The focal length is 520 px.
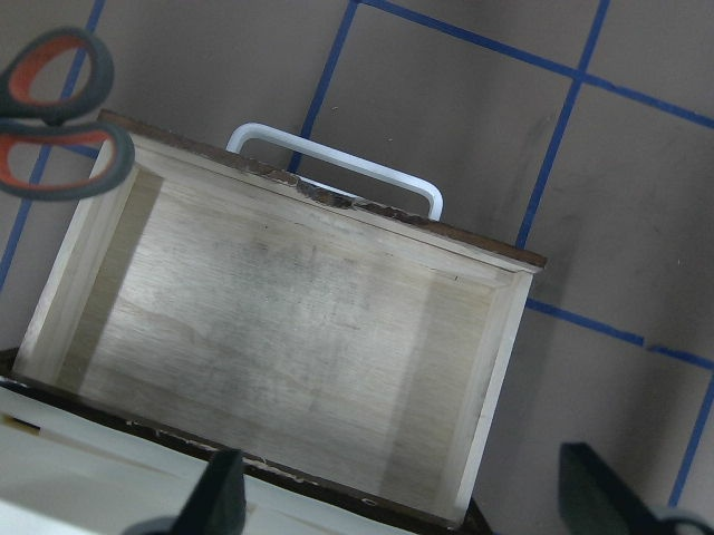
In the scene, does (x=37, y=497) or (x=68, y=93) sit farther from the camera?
(x=68, y=93)

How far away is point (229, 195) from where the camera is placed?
39.3cm

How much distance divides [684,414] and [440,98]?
405 mm

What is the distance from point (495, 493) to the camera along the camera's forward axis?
522mm

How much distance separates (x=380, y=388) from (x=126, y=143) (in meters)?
0.254

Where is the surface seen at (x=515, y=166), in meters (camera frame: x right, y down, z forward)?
(0.158, -0.104, 0.520)

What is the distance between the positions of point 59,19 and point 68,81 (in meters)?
0.063

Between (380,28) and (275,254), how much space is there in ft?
0.887

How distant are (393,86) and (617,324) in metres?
0.330

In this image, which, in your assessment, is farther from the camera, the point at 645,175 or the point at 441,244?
the point at 645,175

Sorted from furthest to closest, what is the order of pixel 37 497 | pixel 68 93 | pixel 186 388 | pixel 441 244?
pixel 68 93 > pixel 186 388 > pixel 441 244 > pixel 37 497

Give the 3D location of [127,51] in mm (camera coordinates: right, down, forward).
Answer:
(-229, -217, 514)

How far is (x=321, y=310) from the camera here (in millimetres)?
403

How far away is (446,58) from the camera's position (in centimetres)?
51.9

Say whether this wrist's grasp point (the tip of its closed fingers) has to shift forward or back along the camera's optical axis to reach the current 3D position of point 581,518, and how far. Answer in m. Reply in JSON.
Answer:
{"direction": "back", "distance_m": 0.031}

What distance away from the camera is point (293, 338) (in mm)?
399

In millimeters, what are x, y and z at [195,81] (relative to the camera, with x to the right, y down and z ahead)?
(-162, -187, 515)

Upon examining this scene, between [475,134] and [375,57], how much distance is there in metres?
0.126

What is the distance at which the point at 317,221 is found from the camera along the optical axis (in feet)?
1.233

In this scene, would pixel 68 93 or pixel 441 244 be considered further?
pixel 68 93

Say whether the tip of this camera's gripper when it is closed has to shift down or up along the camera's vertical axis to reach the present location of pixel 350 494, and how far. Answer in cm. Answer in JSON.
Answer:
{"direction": "down", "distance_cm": 7.8}

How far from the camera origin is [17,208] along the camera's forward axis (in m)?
0.510

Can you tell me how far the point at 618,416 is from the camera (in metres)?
0.523

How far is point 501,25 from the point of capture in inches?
20.47

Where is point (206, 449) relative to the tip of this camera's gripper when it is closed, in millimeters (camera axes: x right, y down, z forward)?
(-102, 49, 146)

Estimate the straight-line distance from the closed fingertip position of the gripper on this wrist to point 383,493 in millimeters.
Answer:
257

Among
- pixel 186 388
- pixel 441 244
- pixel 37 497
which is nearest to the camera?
pixel 37 497
